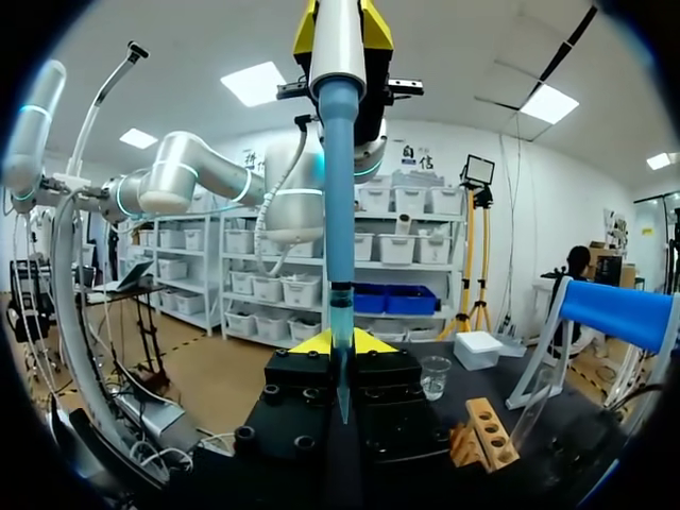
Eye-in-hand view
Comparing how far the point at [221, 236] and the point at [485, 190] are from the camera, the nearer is the point at [485, 190].
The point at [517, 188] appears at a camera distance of 2.09 meters.
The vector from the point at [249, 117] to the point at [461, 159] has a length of 2.64 meters.
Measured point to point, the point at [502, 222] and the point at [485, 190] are 0.74 meters apart.
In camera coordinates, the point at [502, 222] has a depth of 2.13 meters.
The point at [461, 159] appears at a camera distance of 2.22 meters.
